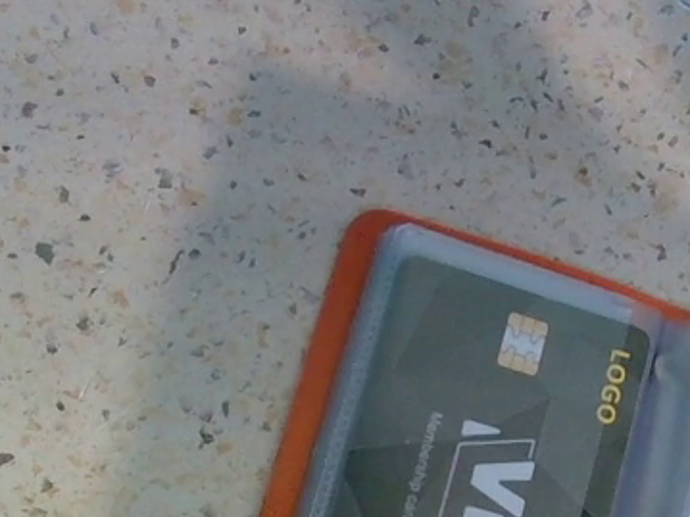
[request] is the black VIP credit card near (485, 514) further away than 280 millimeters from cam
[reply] no
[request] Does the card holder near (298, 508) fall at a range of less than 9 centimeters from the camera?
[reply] no
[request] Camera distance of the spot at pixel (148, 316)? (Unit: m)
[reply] Close to 0.148 meters.
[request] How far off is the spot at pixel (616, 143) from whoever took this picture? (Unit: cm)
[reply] Depth: 17.2 centimeters.
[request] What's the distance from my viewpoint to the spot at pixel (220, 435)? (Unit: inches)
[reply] The camera is 5.7 inches from the spot at pixel (220, 435).
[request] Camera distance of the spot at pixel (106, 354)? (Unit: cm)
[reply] About 14.5 centimeters from the camera.
